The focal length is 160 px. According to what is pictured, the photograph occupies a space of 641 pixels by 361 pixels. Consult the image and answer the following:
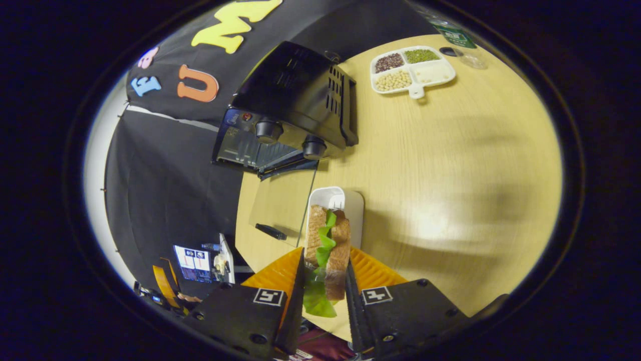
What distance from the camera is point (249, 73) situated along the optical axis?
0.146 meters

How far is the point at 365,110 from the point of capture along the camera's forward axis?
0.253m

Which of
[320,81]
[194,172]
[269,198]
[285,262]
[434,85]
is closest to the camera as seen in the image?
[285,262]

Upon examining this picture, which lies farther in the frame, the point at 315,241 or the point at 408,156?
the point at 408,156

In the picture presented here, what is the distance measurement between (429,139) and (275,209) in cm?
40.2

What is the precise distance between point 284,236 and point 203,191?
45.32 inches

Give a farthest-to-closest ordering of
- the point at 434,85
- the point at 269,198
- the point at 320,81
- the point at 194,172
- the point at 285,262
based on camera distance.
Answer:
the point at 194,172 → the point at 269,198 → the point at 320,81 → the point at 434,85 → the point at 285,262

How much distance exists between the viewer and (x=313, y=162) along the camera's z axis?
0.294 m

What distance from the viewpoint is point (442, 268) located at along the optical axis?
11.2 centimetres

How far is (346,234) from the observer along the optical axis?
117mm

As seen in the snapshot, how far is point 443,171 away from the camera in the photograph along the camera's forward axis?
0.144 m

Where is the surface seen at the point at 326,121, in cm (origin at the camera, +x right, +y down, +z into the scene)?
(0.6, -9.8, 20.8)

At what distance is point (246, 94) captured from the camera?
139mm

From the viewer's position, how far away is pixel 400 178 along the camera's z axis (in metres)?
0.187

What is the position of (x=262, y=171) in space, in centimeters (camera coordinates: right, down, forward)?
(-18.3, -4.4, 46.9)

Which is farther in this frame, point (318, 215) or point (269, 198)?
point (269, 198)

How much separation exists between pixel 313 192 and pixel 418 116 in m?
0.198

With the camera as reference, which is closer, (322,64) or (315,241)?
(315,241)

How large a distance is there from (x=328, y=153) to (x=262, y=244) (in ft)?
1.334

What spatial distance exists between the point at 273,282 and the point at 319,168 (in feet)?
0.853

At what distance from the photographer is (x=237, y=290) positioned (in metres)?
0.058

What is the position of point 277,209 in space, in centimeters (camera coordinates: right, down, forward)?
(-12.2, 8.0, 41.9)

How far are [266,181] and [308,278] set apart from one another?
46.7 centimetres
